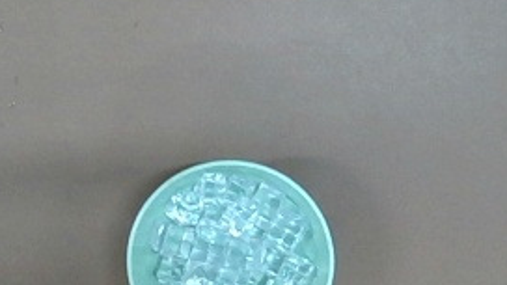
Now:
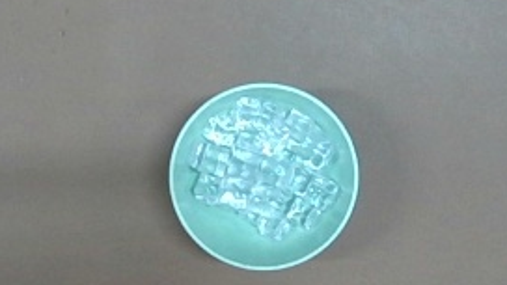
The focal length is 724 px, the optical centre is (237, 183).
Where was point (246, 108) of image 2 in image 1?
[211, 185]
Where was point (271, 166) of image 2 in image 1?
[239, 246]
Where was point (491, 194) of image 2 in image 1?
[482, 267]
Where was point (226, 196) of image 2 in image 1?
[191, 280]
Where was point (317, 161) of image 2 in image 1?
[290, 239]
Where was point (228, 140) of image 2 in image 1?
[192, 219]
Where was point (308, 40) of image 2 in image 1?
[277, 105]
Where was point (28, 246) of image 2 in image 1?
out of view
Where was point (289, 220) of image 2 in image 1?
out of view
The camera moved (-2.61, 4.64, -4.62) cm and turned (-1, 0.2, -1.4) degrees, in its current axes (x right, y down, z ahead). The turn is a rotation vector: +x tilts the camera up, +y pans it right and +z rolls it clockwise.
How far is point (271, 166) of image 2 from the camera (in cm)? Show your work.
Match in image 1: (239, 246)
Lens distortion: small
Without the rotation = (239, 246) rotated by (1, -0.2, 1.4) degrees = (235, 233)
Shift in y = 233 - 166 = 67 px
Pixels from centre = 233 - 183 = 50 px
Depth = (focal length × move down - pixels from centre × move ahead) / shift = (724 × 4.64 - 50 × (-4.62)) / 67 = (3359.36 - (-231)) / 67 = 3590.36 / 67 = 53.6 cm
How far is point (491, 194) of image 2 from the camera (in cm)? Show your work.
Match in image 1: (482, 267)
Lens distortion: small
Without the rotation = (482, 267) rotated by (1, -0.2, 1.4) degrees = (477, 260)
Shift in y = 260 - 194 = 66 px
Pixels from centre = 260 - 183 = 77 px
Depth = (focal length × move down - pixels from centre × move ahead) / shift = (724 × 4.64 - 77 × (-4.62)) / 66 = (3359.36 - (-355.74)) / 66 = 3715.1 / 66 = 56.3 cm
